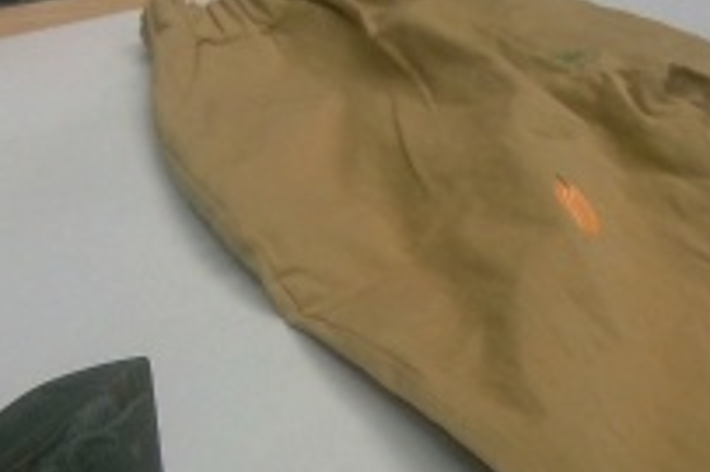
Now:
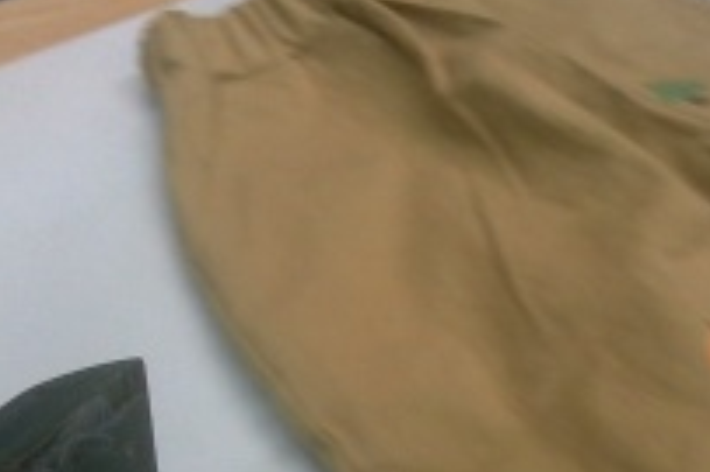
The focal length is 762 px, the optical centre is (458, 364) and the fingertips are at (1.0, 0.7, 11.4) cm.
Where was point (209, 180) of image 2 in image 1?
[185, 102]
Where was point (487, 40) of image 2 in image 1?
[413, 3]
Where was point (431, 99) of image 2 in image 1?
[366, 46]
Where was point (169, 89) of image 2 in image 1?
[160, 43]
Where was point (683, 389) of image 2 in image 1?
[528, 213]
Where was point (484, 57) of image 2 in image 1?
[408, 13]
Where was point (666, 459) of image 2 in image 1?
[506, 256]
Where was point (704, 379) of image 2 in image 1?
[546, 206]
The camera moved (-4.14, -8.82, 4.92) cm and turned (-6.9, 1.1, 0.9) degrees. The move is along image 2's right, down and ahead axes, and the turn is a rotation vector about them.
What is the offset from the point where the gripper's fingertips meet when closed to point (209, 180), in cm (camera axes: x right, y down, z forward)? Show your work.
Same point in image 1: (185, 102)
Lens distortion: small
Corrected for the turn = (185, 102) rotated by (6.9, -1.1, -0.9) degrees = (149, -3)
Disparity in y = -3 − 180 = -183 px
Pixels from centre = -3 − 364 = -367 px
Depth = (focal length × move down − pixels from centre × move ahead) / disparity = (762 × (-8.82) − (-367) × 4.92) / (-183) = (-6720.84 − (-1805.64)) / (-183) = -4915.2 / (-183) = 26.9 cm
Right of the camera = (x − centre x) × depth / focal length = (209 − 458) × 26.9 / 762 = -8.8 cm
Down from the camera = (y − centre y) × depth / focal length = (180 − 364) × 26.9 / 762 = -6.5 cm
From the fingertips = (right, down, depth) − fingertips = (-8.8, -6.5, 26.9) − (1.0, 0.7, 11.4) = (-9.8, -7.2, 15.5) cm
Between the fingers? no
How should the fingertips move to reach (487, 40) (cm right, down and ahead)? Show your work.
Same point in image 1: (413, 3)
Lens distortion: small
Corrected for the turn = (413, 3) rotated by (6.9, -1.1, -0.9) degrees = (388, -116)
Disparity in y = -116 − 40 = -156 px
Pixels from centre = -116 − 364 = -480 px
Depth = (focal length × move down − pixels from centre × move ahead) / disparity = (762 × (-8.82) − (-480) × 4.92) / (-156) = (-6720.84 − (-2361.6)) / (-156) = -4359.24 / (-156) = 27.9 cm
Right of the camera = (x − centre x) × depth / focal length = (487 − 458) × 27.9 / 762 = 1.1 cm
Down from the camera = (y − centre y) × depth / focal length = (40 − 364) × 27.9 / 762 = -11.9 cm
From the fingertips = (right, down, depth) − fingertips = (1.1, -11.9, 27.9) − (1.0, 0.7, 11.4) = (0.1, -12.6, 16.5) cm
Between the fingers? no
